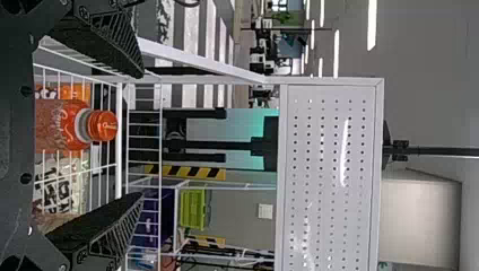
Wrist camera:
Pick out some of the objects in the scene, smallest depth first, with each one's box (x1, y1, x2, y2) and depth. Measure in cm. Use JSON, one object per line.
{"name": "orange bottle", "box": [35, 99, 117, 154], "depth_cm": 27.9}
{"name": "white perforated metal panel", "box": [277, 86, 383, 271], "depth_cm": 47.2}
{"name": "green plastic crate", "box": [180, 190, 207, 230], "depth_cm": 191.1}

